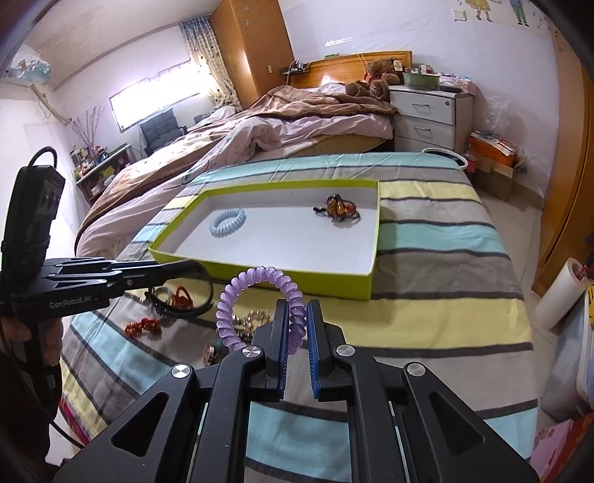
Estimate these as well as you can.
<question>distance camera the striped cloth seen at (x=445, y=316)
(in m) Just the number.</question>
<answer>0.150</answer>
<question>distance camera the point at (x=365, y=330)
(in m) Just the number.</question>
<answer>0.164</answer>
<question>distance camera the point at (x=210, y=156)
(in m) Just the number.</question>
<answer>0.750</answer>
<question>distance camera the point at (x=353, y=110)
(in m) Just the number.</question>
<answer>1.011</answer>
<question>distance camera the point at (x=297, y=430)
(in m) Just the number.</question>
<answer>0.116</answer>
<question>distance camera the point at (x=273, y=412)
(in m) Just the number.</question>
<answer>0.129</answer>
